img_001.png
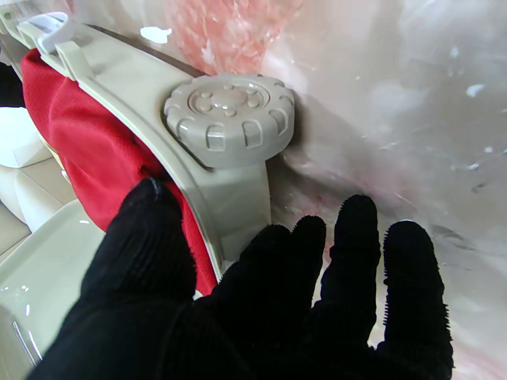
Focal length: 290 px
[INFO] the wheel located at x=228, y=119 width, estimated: 5.2 centimeters
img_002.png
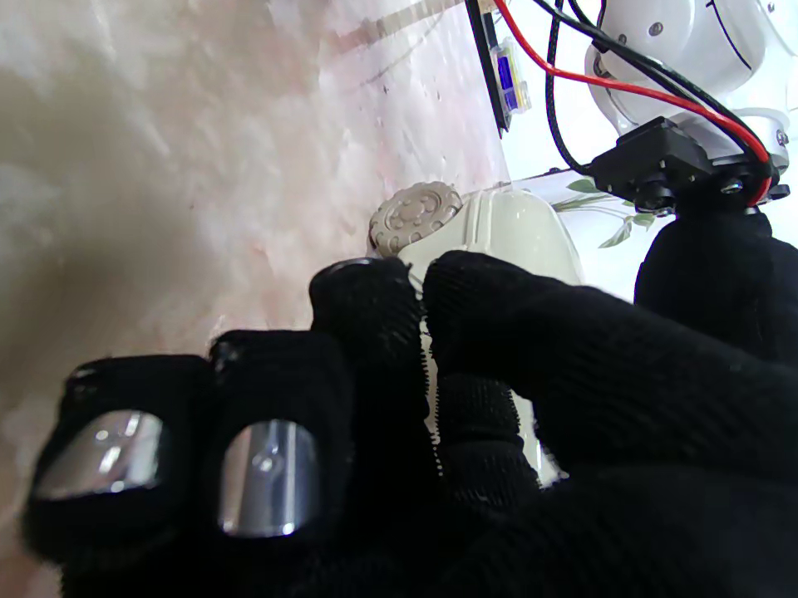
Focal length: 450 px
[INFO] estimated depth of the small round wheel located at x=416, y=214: 26.4 centimeters
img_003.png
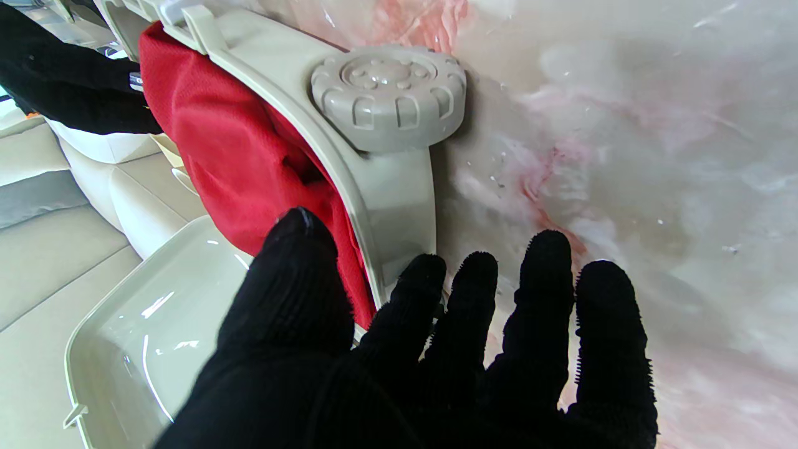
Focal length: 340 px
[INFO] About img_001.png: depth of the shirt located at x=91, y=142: 15.8 centimeters
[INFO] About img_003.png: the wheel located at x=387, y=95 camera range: 11.6 centimeters
